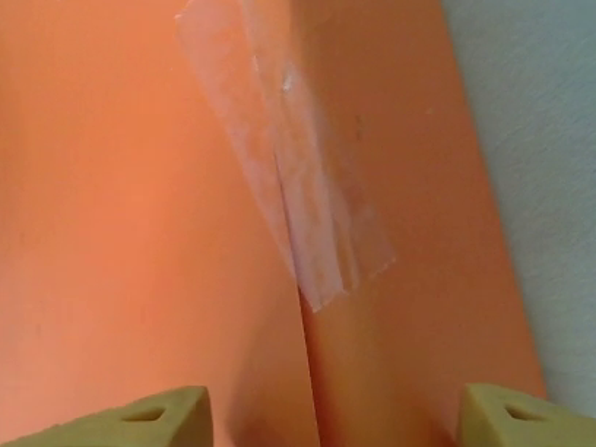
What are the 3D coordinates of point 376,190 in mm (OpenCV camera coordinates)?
(14, -6, 101)

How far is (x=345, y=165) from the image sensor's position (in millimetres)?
97

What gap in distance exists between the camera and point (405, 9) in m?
0.125

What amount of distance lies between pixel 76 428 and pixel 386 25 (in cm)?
9.2

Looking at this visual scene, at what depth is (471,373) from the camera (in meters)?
0.109

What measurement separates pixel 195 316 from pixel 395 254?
40mm

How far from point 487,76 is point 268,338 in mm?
89

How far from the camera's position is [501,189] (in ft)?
0.463

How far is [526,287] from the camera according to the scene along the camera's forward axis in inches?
5.47

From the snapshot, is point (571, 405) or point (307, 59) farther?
point (571, 405)

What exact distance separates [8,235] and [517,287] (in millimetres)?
136

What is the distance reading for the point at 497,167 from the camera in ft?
0.464

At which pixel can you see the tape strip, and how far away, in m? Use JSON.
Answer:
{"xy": [285, 177], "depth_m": 0.095}

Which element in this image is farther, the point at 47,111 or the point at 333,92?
the point at 47,111

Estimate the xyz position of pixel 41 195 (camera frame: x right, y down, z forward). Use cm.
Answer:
(-6.5, -0.7, 15.0)

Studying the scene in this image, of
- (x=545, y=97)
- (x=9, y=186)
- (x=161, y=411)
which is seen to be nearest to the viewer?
(x=161, y=411)

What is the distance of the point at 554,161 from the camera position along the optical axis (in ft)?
0.435

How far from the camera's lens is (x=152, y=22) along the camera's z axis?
0.378 feet
